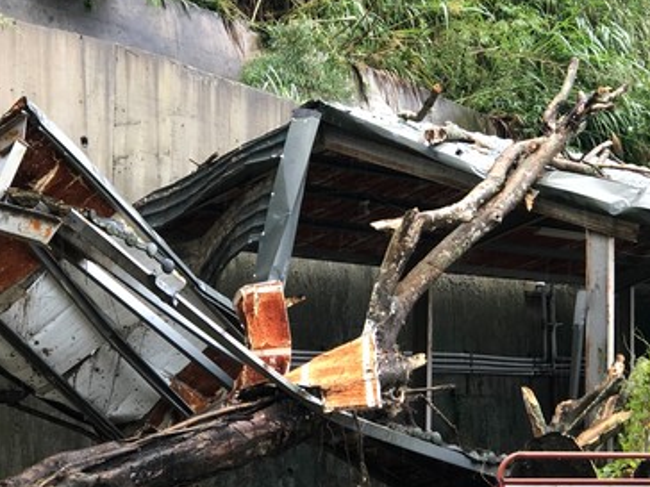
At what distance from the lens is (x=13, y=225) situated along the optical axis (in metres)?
9.11

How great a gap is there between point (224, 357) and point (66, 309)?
1240mm

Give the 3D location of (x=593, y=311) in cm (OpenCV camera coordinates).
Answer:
(222, 56, 1181)

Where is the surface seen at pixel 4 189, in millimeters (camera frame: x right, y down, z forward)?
(-2056, -344, 9104)

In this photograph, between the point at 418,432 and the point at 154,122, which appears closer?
the point at 418,432

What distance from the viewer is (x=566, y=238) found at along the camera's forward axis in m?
15.4

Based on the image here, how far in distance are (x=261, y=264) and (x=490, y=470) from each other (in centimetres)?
245

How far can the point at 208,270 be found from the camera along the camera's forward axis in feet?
43.0

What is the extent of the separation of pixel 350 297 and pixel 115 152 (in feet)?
12.5

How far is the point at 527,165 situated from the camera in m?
12.5

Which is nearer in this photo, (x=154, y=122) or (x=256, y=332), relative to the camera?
(x=256, y=332)

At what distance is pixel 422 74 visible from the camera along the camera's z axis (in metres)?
18.8

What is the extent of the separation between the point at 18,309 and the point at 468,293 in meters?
7.60

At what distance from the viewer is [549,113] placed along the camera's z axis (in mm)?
13486

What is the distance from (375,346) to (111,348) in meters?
2.00

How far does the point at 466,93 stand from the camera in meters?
19.1

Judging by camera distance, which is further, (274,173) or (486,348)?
(486,348)

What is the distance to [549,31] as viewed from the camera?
66.6ft

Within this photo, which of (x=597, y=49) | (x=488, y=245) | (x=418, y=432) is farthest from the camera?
(x=597, y=49)

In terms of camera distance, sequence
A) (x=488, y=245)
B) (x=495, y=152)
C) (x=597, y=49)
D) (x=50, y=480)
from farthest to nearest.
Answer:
(x=597, y=49) → (x=488, y=245) → (x=495, y=152) → (x=50, y=480)

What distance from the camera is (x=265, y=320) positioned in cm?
1044

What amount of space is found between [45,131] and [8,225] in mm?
714

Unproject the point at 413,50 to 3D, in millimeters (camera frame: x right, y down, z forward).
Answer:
(1172, -2557, 18882)
